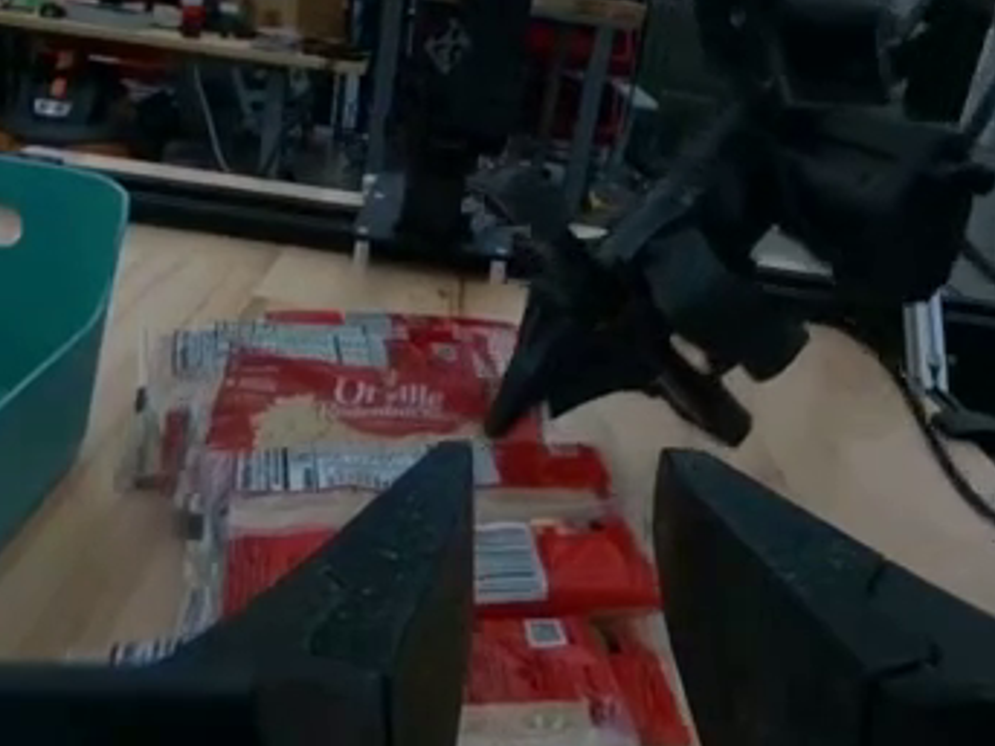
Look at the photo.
Operator: Which direction along each gripper axis, and how far, to get the fingertips on the barcode at x=506, y=564?
A. 5 millimetres left, 151 millimetres up and 209 millimetres forward
B. 5 millimetres left, 151 millimetres down and 209 millimetres forward
Robot: B
